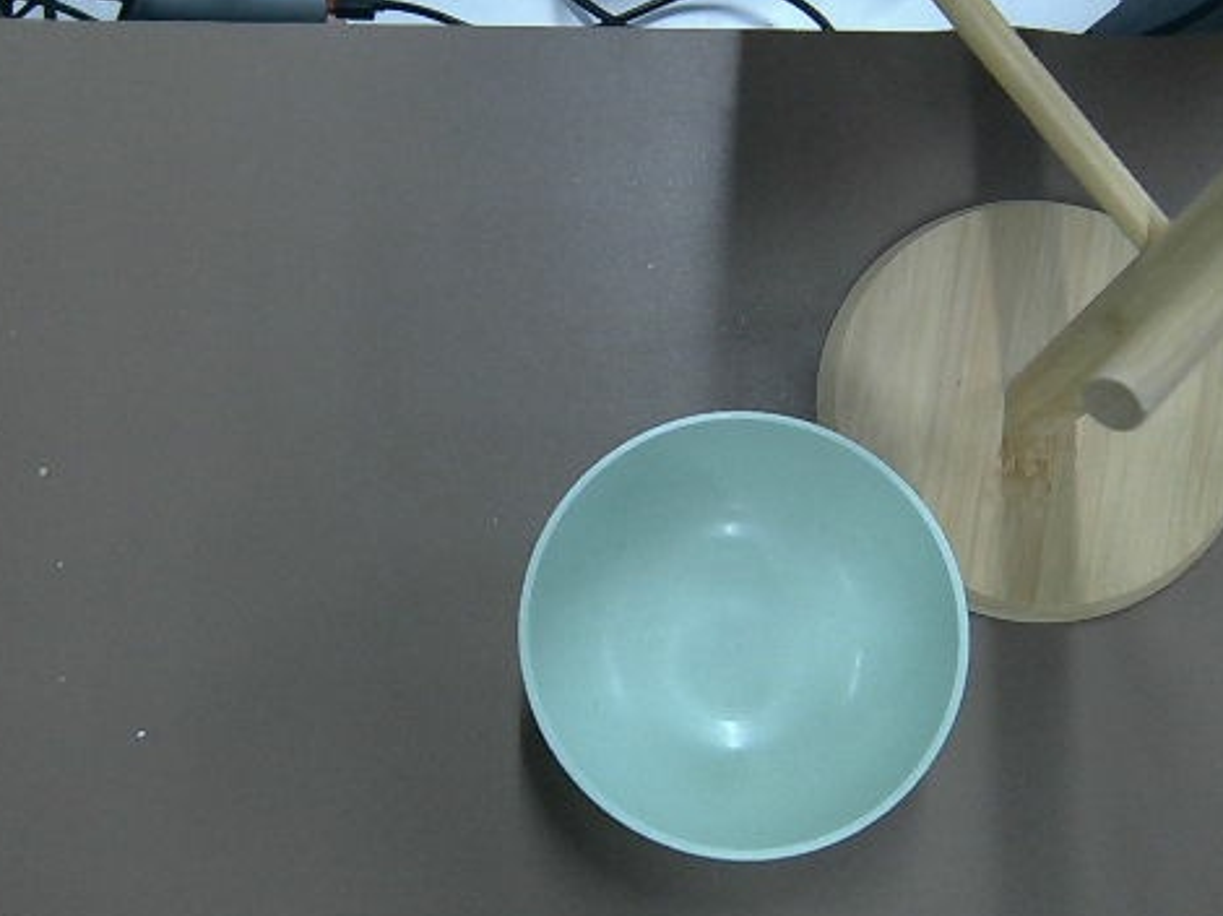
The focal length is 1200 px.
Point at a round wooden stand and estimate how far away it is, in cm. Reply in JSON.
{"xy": [1070, 524], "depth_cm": 40.9}
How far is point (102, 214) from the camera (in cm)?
44.9
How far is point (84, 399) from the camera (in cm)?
43.6
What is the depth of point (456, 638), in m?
0.42
